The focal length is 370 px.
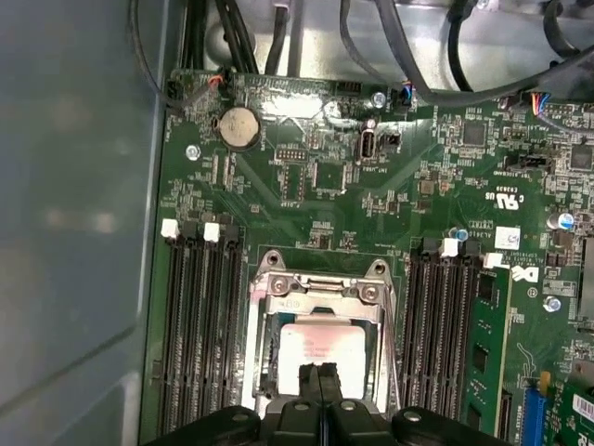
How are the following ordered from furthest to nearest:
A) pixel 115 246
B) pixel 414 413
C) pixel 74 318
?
pixel 115 246 → pixel 74 318 → pixel 414 413

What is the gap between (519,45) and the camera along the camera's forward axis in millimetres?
206

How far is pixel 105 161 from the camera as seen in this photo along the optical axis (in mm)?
144

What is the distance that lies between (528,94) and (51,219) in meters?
0.21

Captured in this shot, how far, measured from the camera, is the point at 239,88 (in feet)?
0.63

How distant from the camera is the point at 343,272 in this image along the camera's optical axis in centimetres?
19.3

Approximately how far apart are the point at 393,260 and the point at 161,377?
13.6 cm

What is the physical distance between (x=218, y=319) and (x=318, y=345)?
0.05 meters

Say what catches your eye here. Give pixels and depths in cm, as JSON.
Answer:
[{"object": "cpu", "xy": [319, 346], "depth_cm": 18.4}, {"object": "green motherboard", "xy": [305, 201], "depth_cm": 19.3}]

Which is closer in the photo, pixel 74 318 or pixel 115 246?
pixel 74 318

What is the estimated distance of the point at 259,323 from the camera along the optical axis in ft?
0.62

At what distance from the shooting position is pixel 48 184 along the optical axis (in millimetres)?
112

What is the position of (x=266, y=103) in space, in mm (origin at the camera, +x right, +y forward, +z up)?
(-15, 193, 65)

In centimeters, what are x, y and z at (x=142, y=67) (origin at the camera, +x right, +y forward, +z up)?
(-6.6, 15.8, 6.9)

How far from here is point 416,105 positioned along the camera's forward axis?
7.59 inches

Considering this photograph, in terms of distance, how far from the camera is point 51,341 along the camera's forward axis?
0.391 feet

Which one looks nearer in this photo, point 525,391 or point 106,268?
point 106,268

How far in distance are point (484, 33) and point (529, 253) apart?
0.12m
